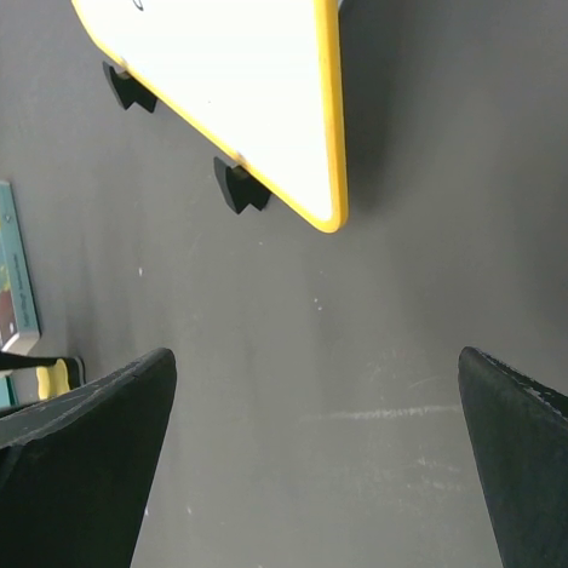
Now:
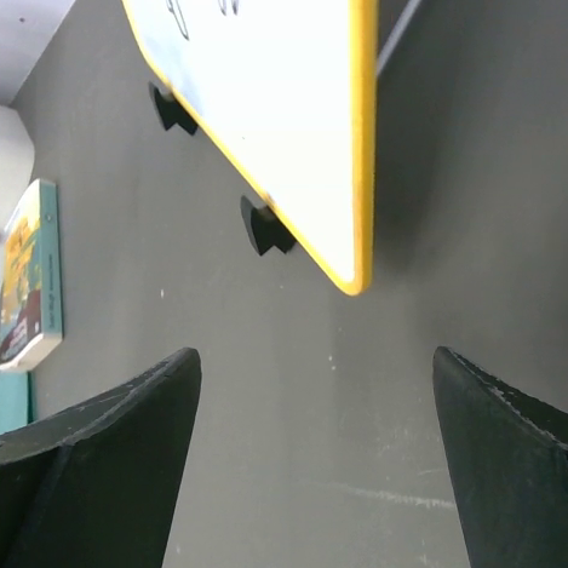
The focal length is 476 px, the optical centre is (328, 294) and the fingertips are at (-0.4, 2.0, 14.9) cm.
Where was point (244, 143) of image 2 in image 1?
[212, 105]
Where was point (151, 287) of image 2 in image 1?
[129, 268]
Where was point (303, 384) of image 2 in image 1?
[291, 328]
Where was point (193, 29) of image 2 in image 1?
[145, 2]
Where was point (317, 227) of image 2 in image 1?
[292, 176]
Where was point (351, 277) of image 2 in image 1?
[328, 217]
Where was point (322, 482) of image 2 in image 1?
[321, 414]
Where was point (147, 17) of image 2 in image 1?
out of view
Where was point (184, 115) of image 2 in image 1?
[142, 91]
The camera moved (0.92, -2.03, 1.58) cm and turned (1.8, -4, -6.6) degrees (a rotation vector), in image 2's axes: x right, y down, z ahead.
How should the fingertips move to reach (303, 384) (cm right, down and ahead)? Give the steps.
Same point in image 1: (291, 328)
Lens distortion: small
Corrected for the turn = (291, 328) rotated by (-1.8, 4, 6.6) degrees = (320, 340)
Disparity in y = 340 − 384 = -44 px
Pixels from centre = 340 − 294 = 46 px
Depth = (focal length × move down − pixels from centre × move ahead) / disparity = (476 × (-2.03) − 46 × 1.58) / (-44) = (-966.28 − 72.68) / (-44) = -1038.96 / (-44) = 23.6 cm
Right of the camera = (x − centre x) × depth / focal length = (303 − 328) × 23.6 / 476 = -1.2 cm
Down from the camera = (y − centre y) × depth / focal length = (384 − 294) × 23.6 / 476 = 4.5 cm
Offset = (right, down, depth) − fingertips = (-1.2, 4.5, 23.6) − (-0.4, 2.0, 14.9) = (-0.8, 2.5, 8.7) cm
Between the fingers? no
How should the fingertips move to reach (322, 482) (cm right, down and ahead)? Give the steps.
Same point in image 1: (321, 414)
Lens distortion: small
Corrected for the turn = (321, 414) rotated by (-1.8, 4, 6.6) degrees = (340, 430)
Disparity in y = 430 − 482 = -52 px
Pixels from centre = 430 − 294 = 136 px
Depth = (focal length × move down − pixels from centre × move ahead) / disparity = (476 × (-2.03) − 136 × 1.58) / (-52) = (-966.28 − 214.88) / (-52) = -1181.16 / (-52) = 22.7 cm
Right of the camera = (x − centre x) × depth / focal length = (322 − 328) × 22.7 / 476 = -0.3 cm
Down from the camera = (y − centre y) × depth / focal length = (482 − 294) × 22.7 / 476 = 9.0 cm
Offset = (right, down, depth) − fingertips = (-0.3, 9.0, 22.7) − (-0.4, 2.0, 14.9) = (0.1, 7.0, 7.8) cm
Between the fingers? no
